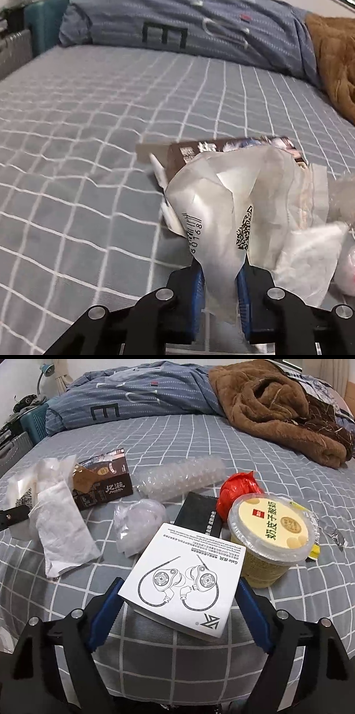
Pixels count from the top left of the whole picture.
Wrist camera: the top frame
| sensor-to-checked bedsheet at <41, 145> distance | 11.1 inches. |
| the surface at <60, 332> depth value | 5.0 inches. |
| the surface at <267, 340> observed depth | 2.1 inches. |
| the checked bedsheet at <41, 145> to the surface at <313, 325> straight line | 13.9 inches. |
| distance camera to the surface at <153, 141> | 11.7 inches. |
